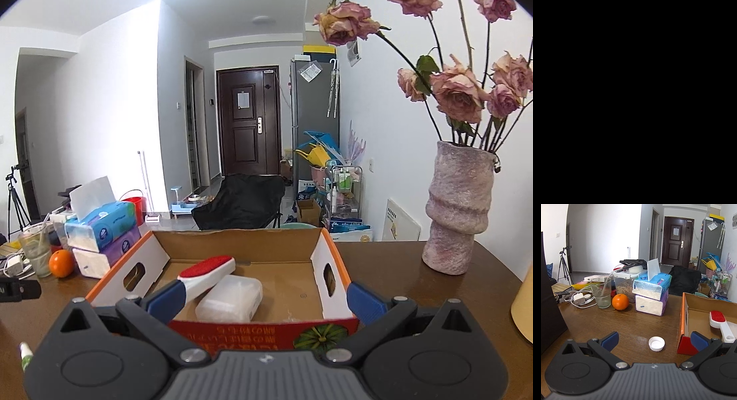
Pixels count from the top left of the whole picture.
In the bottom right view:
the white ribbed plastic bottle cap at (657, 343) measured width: 4.2cm
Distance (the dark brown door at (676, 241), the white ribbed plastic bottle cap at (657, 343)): 455.5cm
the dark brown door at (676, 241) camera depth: 392.5cm
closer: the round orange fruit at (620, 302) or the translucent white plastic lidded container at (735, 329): The translucent white plastic lidded container
